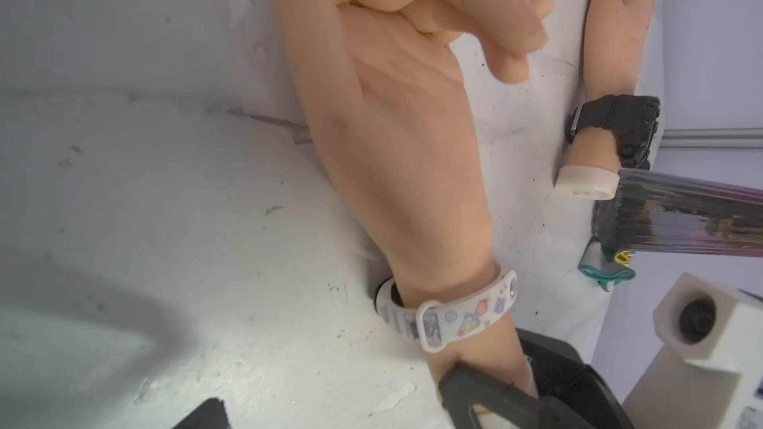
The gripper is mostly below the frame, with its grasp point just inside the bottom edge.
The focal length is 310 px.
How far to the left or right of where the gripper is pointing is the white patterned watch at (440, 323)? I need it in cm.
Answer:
From here, 2.2 cm to the right.
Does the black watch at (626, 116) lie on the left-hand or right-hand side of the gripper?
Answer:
The answer is right.
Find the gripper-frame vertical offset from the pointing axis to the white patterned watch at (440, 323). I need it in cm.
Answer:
Should be 0.4 cm up.
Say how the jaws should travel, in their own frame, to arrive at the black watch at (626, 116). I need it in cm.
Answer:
Go 19.8 cm to the right, 5.7 cm up and 20.8 cm forward.
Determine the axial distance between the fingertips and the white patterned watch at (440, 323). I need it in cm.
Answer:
It's 3.5 cm.
